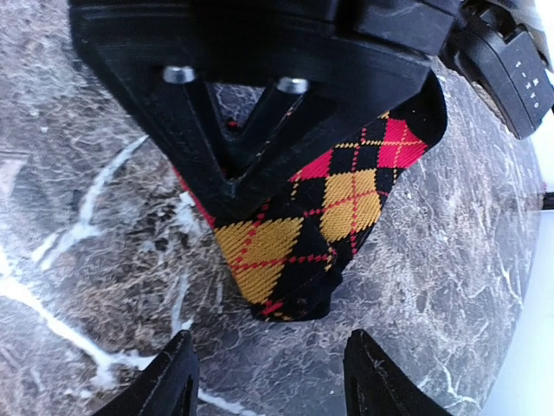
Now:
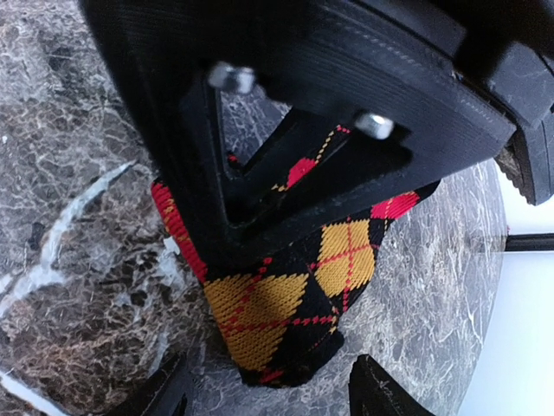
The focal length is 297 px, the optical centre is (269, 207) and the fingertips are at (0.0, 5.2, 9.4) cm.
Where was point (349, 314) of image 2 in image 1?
[363, 261]
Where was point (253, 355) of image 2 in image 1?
[257, 290]
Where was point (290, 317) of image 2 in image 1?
[287, 256]
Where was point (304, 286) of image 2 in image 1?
[299, 228]
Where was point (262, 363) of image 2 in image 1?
[265, 296]
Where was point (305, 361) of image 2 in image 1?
[302, 295]
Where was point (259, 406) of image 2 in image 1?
[276, 347]
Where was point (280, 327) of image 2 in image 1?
[278, 264]
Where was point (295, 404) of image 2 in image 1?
[314, 348]
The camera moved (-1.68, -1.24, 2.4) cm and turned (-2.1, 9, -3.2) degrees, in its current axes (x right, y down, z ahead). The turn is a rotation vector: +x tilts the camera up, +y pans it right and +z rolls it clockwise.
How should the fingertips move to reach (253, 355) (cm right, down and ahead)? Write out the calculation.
Same point in image 1: (257, 290)
Lens distortion: too large to triangulate
Estimated depth ≈ 8.7 cm
Right of the camera ≈ -0.5 cm
Down from the camera ≈ 4.7 cm
Offset = (right, down, depth) - fingertips = (-0.5, 4.7, 8.7) - (0.0, 5.2, 9.4) = (-0.5, -0.5, -0.7) cm
Between the fingers? yes
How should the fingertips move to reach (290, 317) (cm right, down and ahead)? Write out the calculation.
Same point in image 1: (287, 256)
Lens distortion: too large to triangulate
Estimated depth ≈ 8.8 cm
Right of the camera ≈ 0.7 cm
Down from the camera ≈ 3.4 cm
Offset = (right, down, depth) - fingertips = (0.7, 3.4, 8.8) - (0.0, 5.2, 9.4) = (0.7, -1.8, -0.6) cm
Between the fingers? no
